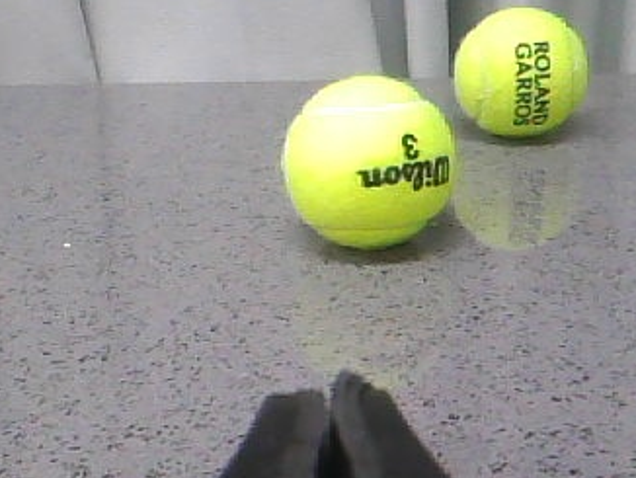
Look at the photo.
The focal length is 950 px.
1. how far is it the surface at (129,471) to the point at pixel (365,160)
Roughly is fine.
Roughly 0.14 m.
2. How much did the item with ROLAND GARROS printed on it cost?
I can't tell its price from the photo.
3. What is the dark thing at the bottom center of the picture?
The tip of the gripper
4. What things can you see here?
Two tennis balls, a speckled surface and a dark gripper
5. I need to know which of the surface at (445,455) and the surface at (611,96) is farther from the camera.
The surface at (611,96).
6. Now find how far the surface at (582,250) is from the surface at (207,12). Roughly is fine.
Roughly 0.35 m.
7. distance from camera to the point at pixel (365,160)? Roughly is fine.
Roughly 0.34 m.
